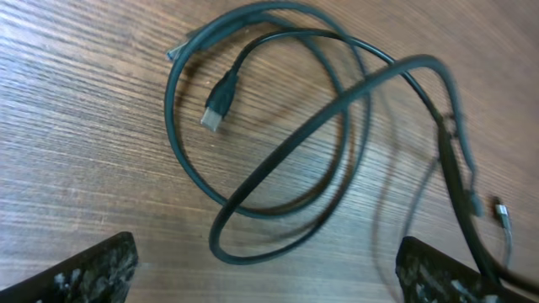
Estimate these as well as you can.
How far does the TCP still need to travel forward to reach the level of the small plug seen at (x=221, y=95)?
approx. 0.054 m
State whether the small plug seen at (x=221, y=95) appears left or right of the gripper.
left
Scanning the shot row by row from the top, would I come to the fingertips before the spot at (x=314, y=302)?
yes
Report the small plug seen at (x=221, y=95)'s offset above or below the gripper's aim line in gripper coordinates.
up 0.040 m
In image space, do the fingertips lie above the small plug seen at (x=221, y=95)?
no
